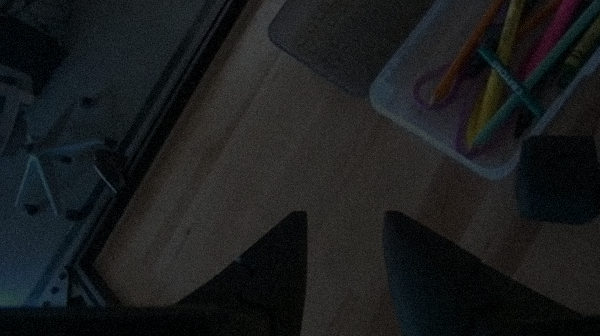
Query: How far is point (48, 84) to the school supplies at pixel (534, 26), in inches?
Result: 112.3 inches.
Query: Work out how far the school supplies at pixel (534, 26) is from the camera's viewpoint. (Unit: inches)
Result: 12.6 inches.
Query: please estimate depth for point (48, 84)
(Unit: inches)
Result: 99.4 inches.
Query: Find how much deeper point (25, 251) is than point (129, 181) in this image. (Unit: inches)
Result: 64.0 inches.
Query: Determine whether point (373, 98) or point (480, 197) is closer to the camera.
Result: Point (480, 197).
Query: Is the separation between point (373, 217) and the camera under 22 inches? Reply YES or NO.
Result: YES.
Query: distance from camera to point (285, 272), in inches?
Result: 2.8 inches.
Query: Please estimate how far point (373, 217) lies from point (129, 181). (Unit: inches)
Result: 12.4 inches.
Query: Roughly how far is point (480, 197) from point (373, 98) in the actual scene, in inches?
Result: 4.9 inches.
